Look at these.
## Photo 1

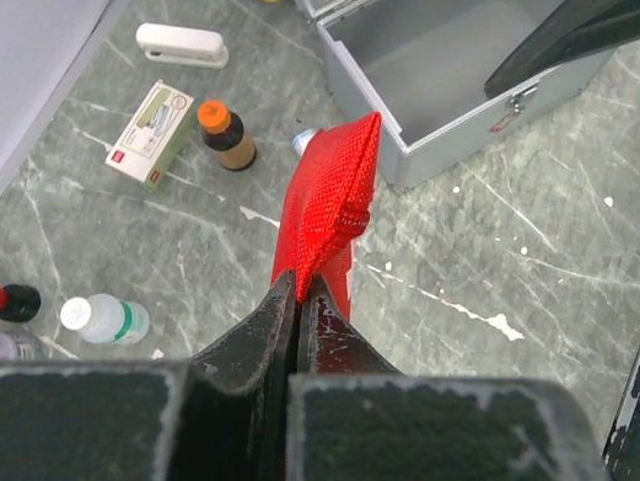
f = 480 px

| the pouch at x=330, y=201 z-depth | 128 millimetres |
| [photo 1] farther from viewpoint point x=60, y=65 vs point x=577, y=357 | point x=60, y=65 |
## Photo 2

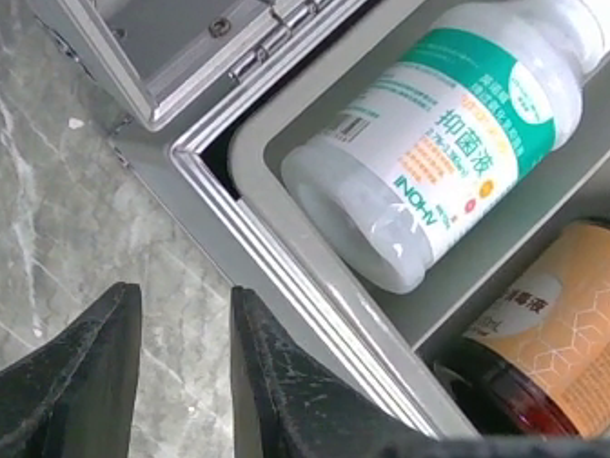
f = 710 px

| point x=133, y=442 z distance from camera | 278 millimetres |
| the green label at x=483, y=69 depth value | 173 millimetres |
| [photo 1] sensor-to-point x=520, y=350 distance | 476 millimetres |
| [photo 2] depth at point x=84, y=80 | 251 millimetres |
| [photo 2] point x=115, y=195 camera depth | 261 millimetres |
